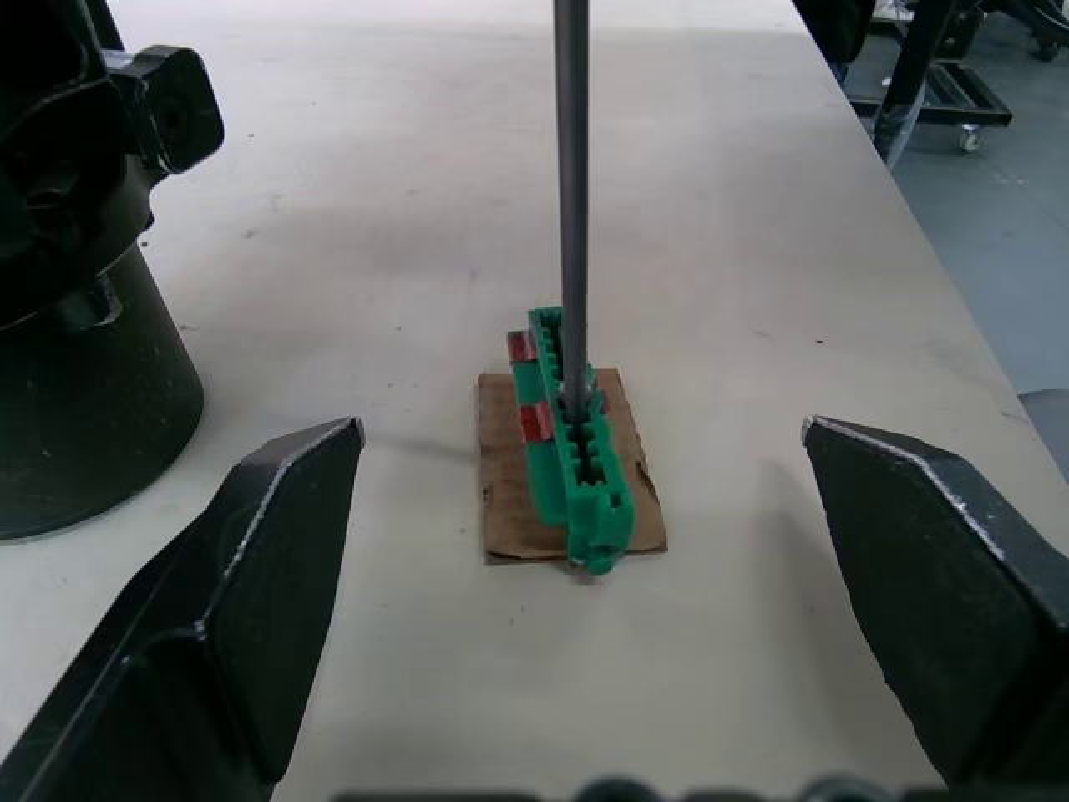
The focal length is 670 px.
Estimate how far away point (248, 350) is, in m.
0.13
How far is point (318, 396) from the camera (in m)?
0.12
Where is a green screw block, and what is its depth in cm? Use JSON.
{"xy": [580, 492], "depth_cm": 8.8}
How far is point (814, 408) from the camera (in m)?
0.12
